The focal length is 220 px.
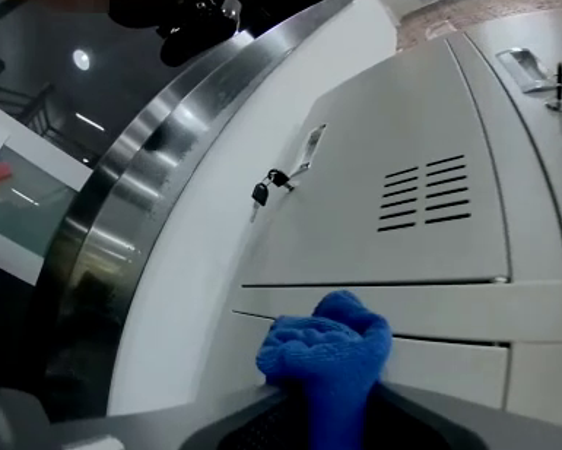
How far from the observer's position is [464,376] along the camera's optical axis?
62 millimetres

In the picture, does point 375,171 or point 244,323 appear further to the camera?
point 244,323

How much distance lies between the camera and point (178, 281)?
296 mm

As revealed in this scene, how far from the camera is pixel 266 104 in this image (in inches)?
17.70

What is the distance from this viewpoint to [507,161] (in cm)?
9.9

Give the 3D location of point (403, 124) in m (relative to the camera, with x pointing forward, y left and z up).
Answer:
(0.201, -0.118, 0.108)

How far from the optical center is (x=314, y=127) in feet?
1.236

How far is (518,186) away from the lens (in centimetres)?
8.6

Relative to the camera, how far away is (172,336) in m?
0.268

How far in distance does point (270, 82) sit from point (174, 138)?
0.904ft

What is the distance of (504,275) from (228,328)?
26.1cm

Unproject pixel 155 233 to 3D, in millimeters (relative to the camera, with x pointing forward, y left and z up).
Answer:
(266, 153, -5)

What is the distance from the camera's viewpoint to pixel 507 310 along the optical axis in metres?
0.063

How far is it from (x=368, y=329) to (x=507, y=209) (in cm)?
10.7

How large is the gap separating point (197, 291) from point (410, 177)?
296 millimetres

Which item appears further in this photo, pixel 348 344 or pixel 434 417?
pixel 348 344

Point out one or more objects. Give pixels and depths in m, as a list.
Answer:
- cloth (329,386): 0.075 m
- shiny steel column (142,196): 0.265 m
- lockers (375,196): 0.174 m

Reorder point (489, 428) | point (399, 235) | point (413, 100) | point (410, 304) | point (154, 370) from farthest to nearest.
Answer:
point (154, 370) → point (413, 100) → point (399, 235) → point (410, 304) → point (489, 428)
